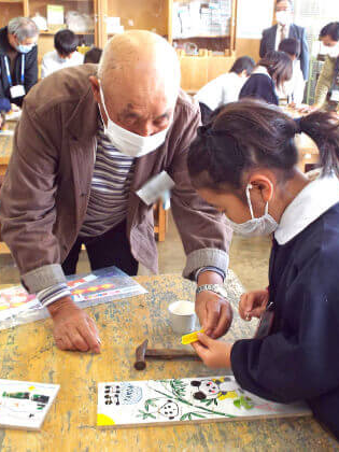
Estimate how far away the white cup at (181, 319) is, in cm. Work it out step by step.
Opposite edges: (182, 300), (182, 335)
True size: about 8.0 cm
Size in pixels = 335 - 300 = 35 px
Focal length: about 520 px
Depth = focal length * true size / size in pixels = 520 * 8.0 / 35 = 118.9 cm
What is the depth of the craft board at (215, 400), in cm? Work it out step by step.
Opposite edges: (95, 421), (307, 409)
True size: about 38.8 cm
Size in pixels = sqrt((307 - 95)^2 + (421 - 409)^2) = 212 px
Depth = focal length * true size / size in pixels = 520 * 38.8 / 212 = 95.2 cm
